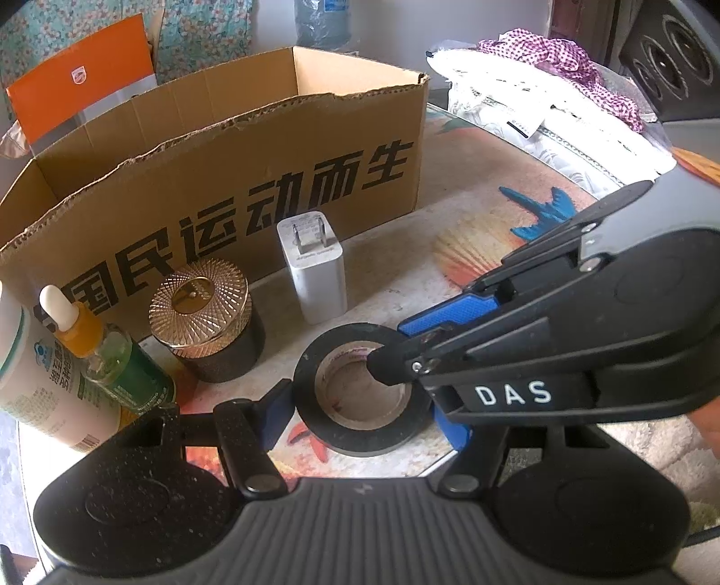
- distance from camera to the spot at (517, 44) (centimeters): 42
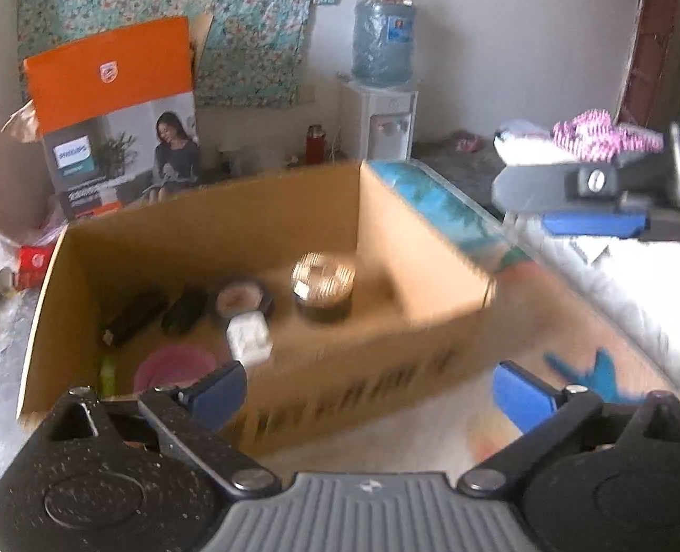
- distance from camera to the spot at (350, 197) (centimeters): 43
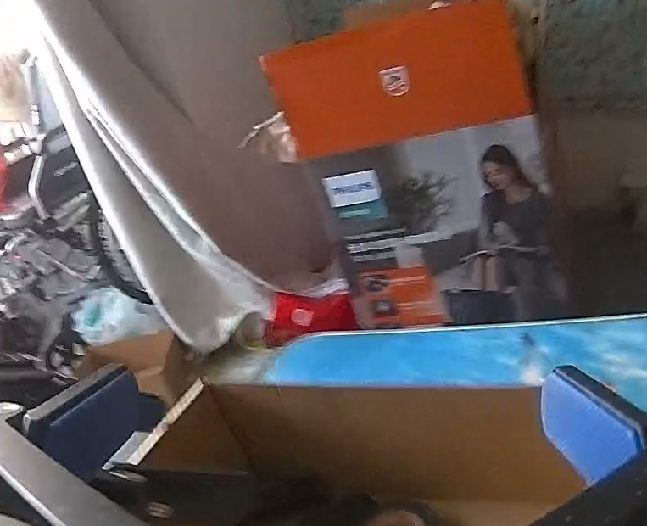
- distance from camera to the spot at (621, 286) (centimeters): 141
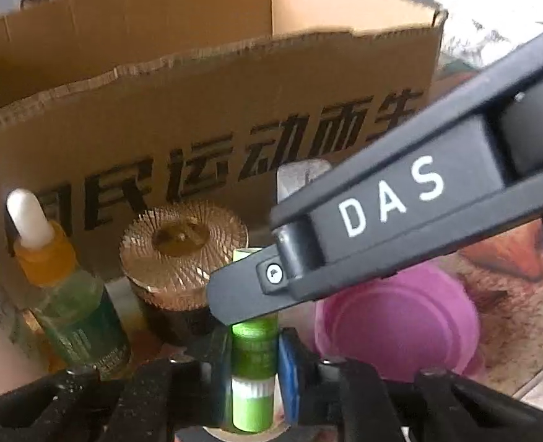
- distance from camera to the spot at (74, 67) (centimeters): 37
